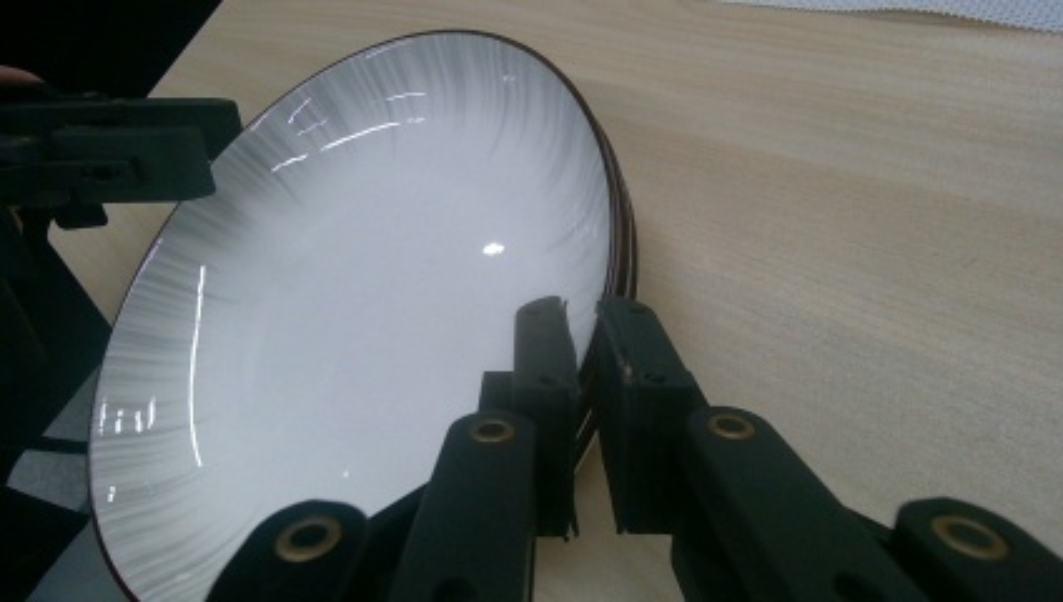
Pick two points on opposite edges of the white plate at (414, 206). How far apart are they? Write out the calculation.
Actual size ≈ 19.4 cm
Opposite edges: (94, 497), (584, 105)
Size in the image = sqrt((584 - 94)^2 + (497 - 105)^2) = 628 px
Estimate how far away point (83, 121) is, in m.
0.211
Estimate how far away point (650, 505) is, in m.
0.074
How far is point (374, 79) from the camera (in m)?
0.199
